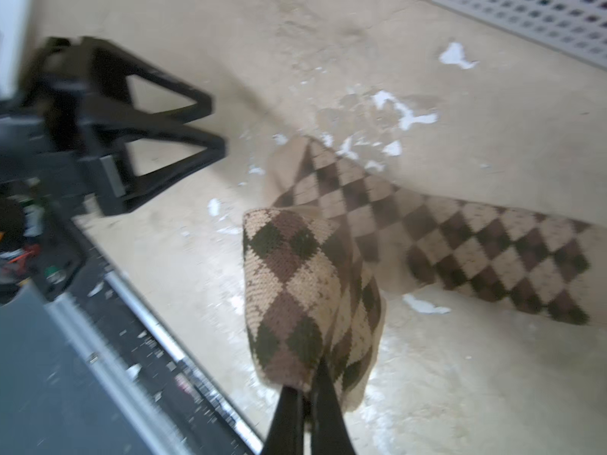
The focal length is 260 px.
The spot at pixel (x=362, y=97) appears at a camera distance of 25.3 centimeters.
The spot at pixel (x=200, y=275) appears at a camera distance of 27.2 centimeters.
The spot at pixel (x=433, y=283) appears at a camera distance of 22.5 centimeters.
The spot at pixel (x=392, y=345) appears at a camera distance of 22.8 centimeters.
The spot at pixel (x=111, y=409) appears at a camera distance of 27.4 centimeters.
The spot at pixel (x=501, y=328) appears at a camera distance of 21.2 centimeters.
